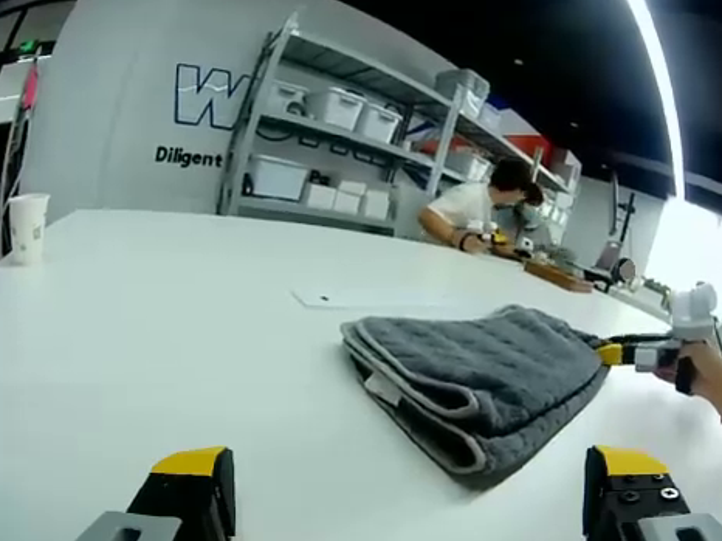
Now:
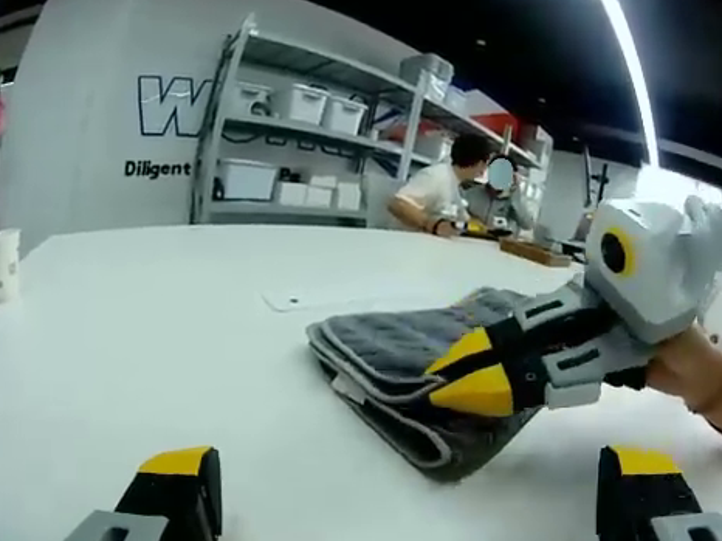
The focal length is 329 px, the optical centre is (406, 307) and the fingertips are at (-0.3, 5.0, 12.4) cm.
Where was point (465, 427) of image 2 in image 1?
[499, 435]
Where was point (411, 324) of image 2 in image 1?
[444, 333]
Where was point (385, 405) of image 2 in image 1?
[422, 407]
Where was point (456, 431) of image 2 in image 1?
[491, 438]
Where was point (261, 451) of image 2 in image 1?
[286, 446]
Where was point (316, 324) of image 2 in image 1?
[351, 323]
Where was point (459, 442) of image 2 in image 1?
[493, 449]
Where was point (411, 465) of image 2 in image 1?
[442, 470]
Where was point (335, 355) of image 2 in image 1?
[371, 355]
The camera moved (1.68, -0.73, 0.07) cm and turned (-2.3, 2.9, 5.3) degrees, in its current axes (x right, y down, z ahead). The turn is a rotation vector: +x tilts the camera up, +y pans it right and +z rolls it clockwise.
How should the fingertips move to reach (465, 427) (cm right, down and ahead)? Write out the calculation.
Match in image 1: (499, 435)
Lens distortion: too large to triangulate
Depth by eye ~ 19.6 cm
Right of the camera ~ 3.7 cm
Down from the camera ~ 7.6 cm
Offset = (right, down, depth) - fingertips = (3.7, 7.6, 19.6) - (-0.3, 5.0, 12.4) = (4.0, 2.6, 7.2) cm
Between the fingers? no
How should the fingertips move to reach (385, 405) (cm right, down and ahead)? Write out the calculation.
Match in image 1: (422, 407)
Lens distortion: too large to triangulate
Depth by eye ~ 20.3 cm
Right of the camera ~ -1.4 cm
Down from the camera ~ 6.2 cm
Offset = (right, down, depth) - fingertips = (-1.4, 6.2, 20.3) - (-0.3, 5.0, 12.4) = (-1.1, 1.2, 7.9) cm
Between the fingers? no
